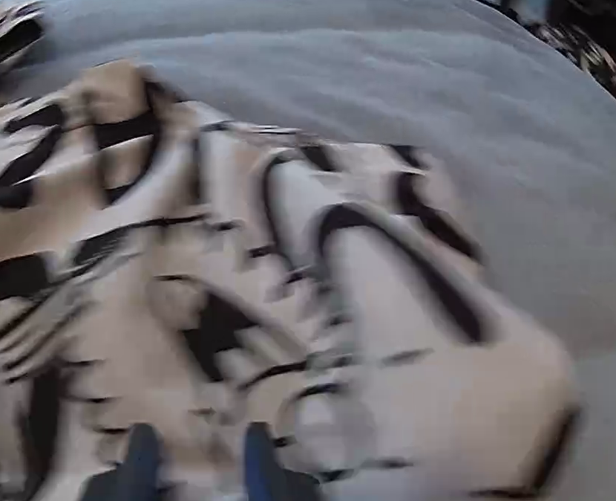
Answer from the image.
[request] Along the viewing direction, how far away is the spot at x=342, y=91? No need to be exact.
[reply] approx. 29 centimetres
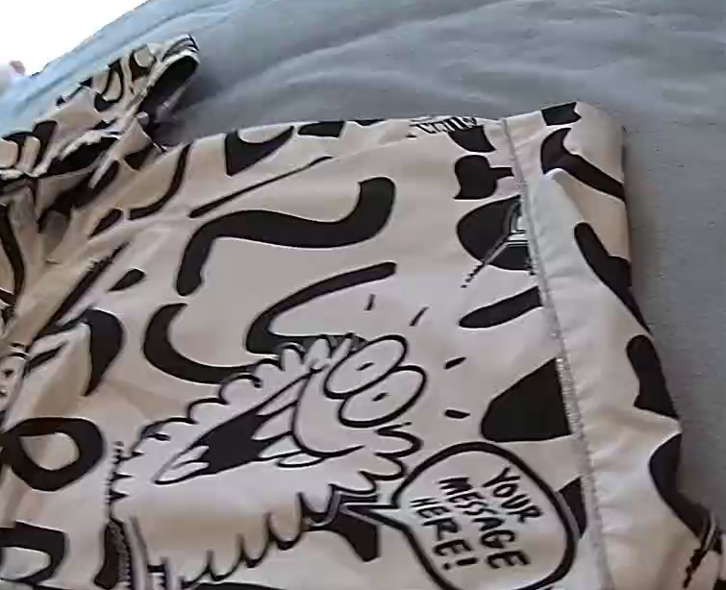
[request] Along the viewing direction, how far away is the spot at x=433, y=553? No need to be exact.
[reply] approx. 14 centimetres
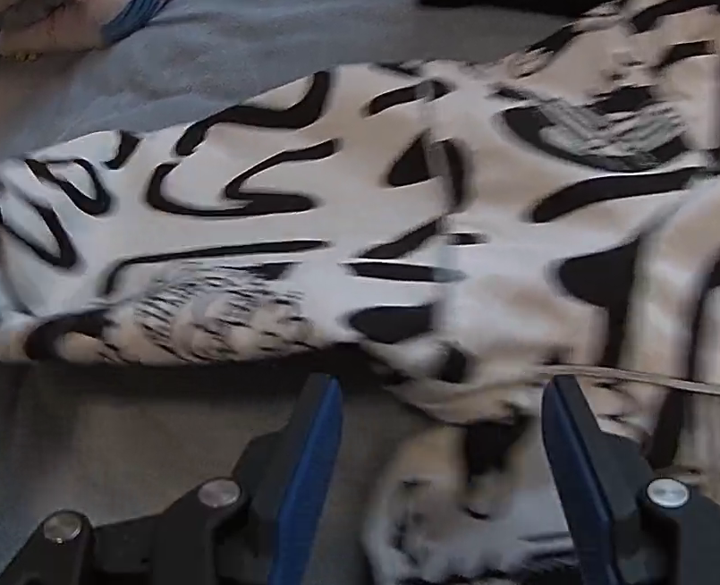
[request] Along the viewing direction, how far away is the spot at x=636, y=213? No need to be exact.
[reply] approx. 18 centimetres
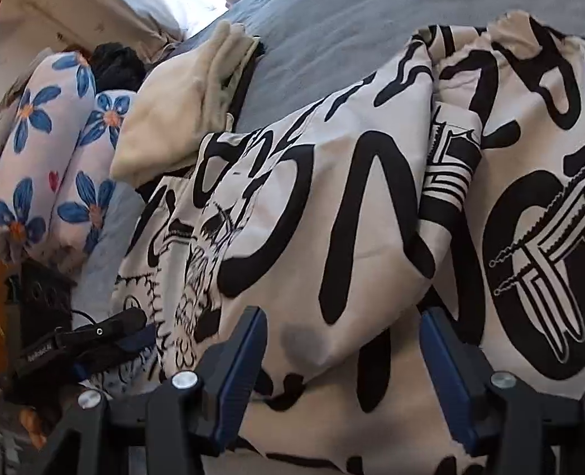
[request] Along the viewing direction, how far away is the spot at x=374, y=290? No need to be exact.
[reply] approx. 14 centimetres
